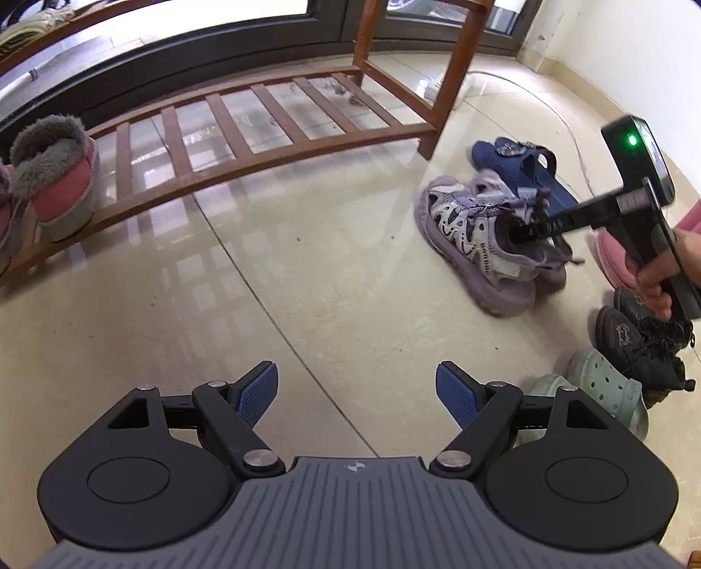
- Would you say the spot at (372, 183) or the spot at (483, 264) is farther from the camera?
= spot at (372, 183)
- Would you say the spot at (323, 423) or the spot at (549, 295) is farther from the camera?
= spot at (549, 295)
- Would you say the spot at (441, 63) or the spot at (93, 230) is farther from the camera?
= spot at (441, 63)
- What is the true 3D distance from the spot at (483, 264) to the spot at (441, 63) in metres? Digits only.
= 0.76
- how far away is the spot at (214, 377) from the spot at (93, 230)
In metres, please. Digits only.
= 0.20
